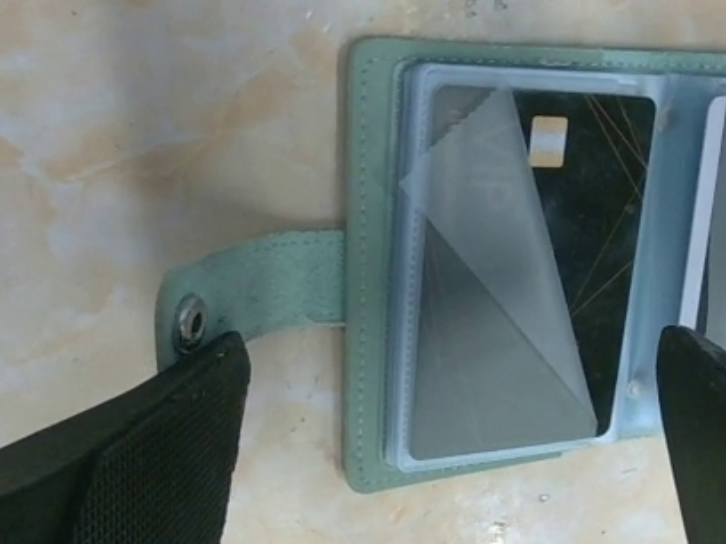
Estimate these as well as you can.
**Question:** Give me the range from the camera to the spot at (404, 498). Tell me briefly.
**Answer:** Somewhere near 194 millimetres.

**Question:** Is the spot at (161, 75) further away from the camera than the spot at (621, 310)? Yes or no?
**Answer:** no

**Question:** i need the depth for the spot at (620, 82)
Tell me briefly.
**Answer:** It's 164 millimetres away.

